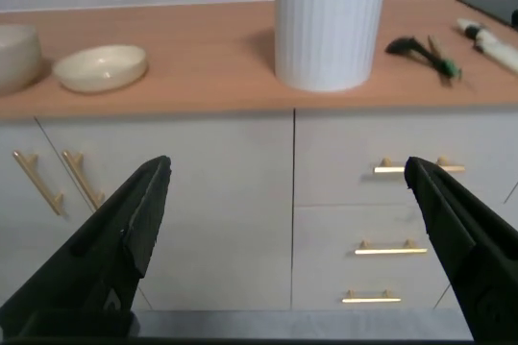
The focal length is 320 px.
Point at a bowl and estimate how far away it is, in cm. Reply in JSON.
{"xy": [89, 65], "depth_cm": 50.6}
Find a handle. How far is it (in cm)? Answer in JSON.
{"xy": [28, 162], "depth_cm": 51.1}
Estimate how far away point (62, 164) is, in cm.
52.9
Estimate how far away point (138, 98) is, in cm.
42.6
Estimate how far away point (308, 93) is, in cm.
41.6
